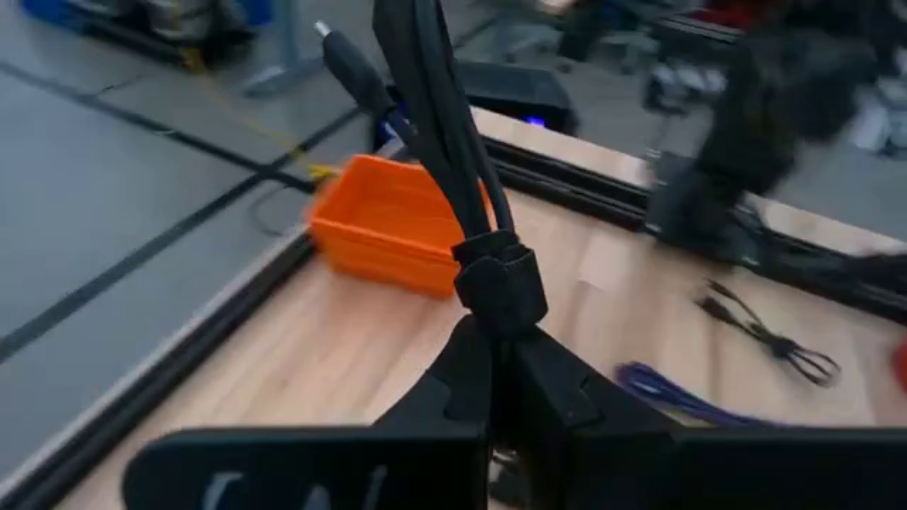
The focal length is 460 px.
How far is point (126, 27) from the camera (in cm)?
253.4
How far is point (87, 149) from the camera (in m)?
1.928
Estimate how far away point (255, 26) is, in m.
2.887
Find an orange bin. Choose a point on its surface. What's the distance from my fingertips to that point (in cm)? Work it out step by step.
Where the fingertips would meet: pixel (500, 339), depth: about 11.0 cm
Orange bin: pixel (390, 220), depth: about 49.1 cm
Forward = object depth - fingertip depth = 49.1 - 11.0 = 38.1 cm
Right of the fingertips: about -8.2 cm
Down from the fingertips: about -6.1 cm
Distance = sqrt(forward^2 + right^2 + down^2) = sqrt(38.1^2 + (-8.2)^2 + (-6.1)^2) = 39.4 cm
